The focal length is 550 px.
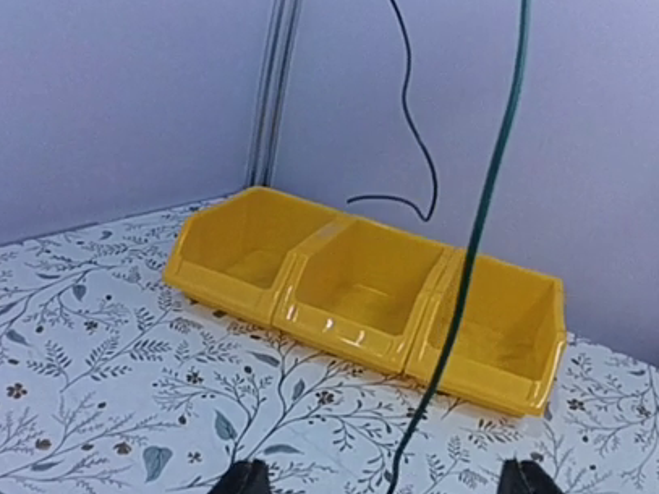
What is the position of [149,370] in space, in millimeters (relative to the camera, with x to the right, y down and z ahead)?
(-145, 100, 425)

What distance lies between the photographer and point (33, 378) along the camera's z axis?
1.252ft

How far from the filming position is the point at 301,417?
411mm

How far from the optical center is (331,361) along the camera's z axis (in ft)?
1.583

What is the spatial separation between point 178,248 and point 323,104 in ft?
1.293

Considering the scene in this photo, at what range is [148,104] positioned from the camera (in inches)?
26.83

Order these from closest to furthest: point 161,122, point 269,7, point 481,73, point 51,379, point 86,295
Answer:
point 51,379 < point 86,295 < point 481,73 < point 161,122 < point 269,7

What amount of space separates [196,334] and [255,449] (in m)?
0.146

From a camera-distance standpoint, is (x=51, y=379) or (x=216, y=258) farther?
(x=216, y=258)

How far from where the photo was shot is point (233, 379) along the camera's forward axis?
1.429ft

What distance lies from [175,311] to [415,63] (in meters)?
0.452

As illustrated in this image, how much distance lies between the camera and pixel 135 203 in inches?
28.57

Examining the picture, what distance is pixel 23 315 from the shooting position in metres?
0.449

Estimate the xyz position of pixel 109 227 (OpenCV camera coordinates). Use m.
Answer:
(-0.271, -0.021, 0.646)

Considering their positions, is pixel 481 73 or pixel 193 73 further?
pixel 193 73

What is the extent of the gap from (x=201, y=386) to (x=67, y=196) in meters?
0.351

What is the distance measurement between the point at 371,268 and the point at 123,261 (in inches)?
10.71

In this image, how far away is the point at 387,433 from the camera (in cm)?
40.6

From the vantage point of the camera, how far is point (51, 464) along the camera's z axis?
313mm

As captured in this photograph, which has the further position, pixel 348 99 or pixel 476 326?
pixel 348 99

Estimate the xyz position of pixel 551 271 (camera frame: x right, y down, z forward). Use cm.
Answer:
(28.1, 3.4, 66.5)

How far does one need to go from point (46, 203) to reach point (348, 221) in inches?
14.46

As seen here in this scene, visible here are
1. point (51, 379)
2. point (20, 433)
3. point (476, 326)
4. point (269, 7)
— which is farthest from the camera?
point (269, 7)
